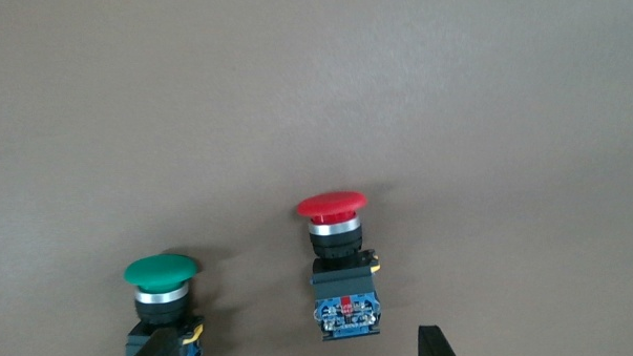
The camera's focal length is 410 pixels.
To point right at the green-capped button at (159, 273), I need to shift 3 inches to the left and 0 inches up.
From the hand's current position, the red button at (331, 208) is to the right.
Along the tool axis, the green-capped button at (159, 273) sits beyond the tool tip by 3 inches.
